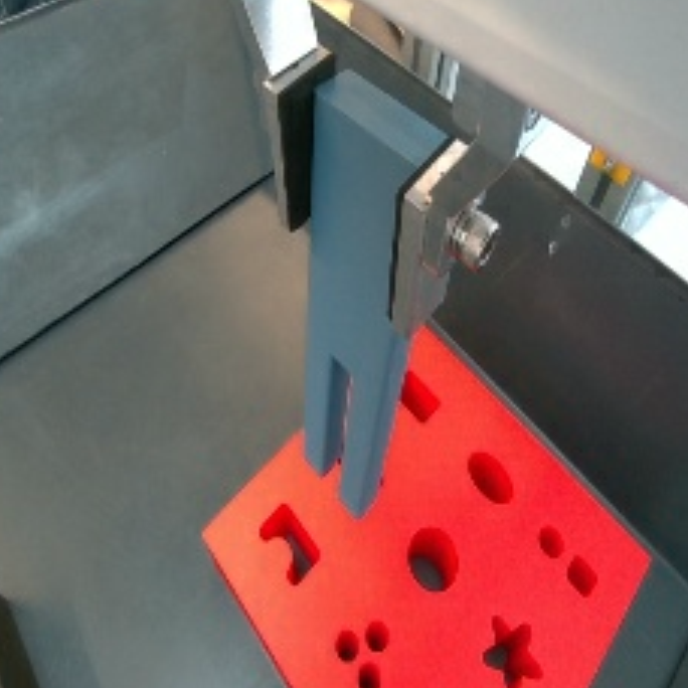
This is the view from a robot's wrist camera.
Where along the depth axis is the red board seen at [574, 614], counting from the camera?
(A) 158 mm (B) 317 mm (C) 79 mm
(B) 317 mm

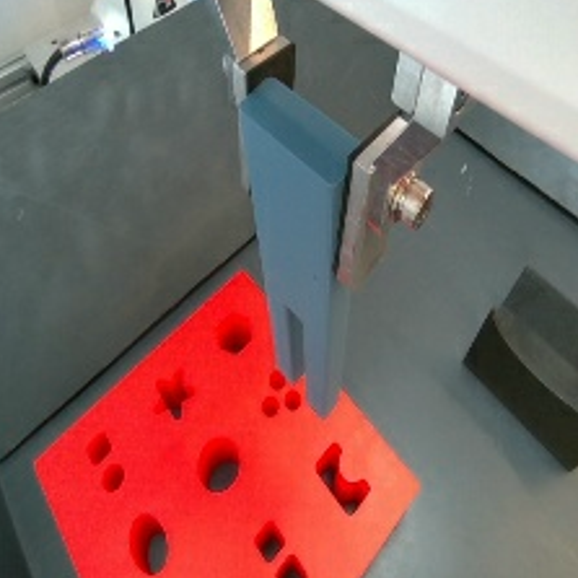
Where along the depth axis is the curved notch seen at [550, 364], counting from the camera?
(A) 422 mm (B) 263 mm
(A) 422 mm

